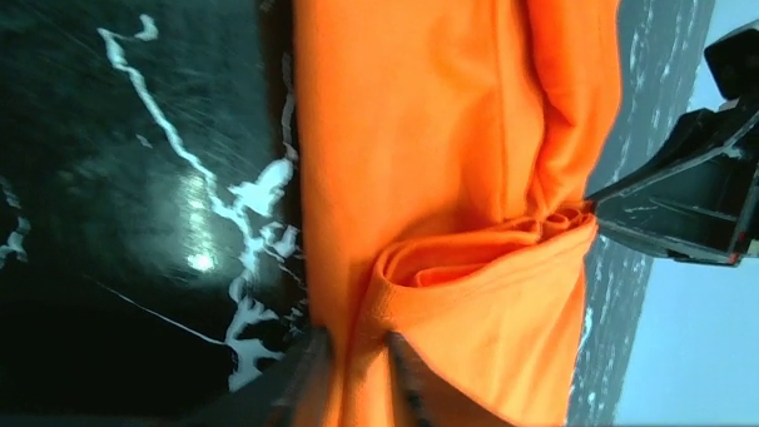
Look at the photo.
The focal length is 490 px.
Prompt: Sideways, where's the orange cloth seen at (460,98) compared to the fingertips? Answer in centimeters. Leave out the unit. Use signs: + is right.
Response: 3.6

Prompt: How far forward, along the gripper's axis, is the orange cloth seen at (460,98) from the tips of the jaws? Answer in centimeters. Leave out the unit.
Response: 7.5

